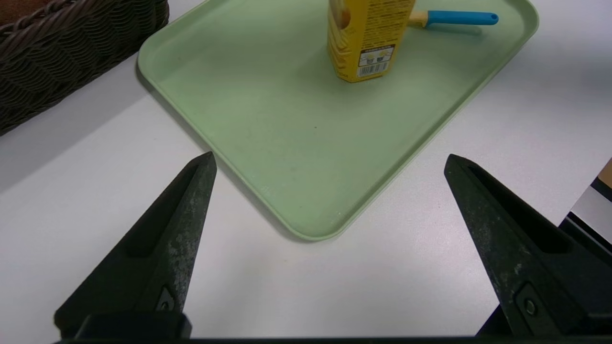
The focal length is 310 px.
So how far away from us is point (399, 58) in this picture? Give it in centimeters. The camera is 33.2 centimeters from point (399, 58).
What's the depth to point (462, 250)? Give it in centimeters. Roughly 27.6 centimeters from the viewpoint.
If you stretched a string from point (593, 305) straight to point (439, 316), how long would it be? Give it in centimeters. 22.3 centimeters
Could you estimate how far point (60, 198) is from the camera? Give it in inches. About 10.6 inches.
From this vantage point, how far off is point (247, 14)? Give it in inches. 13.3 inches.
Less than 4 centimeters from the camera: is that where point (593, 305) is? no
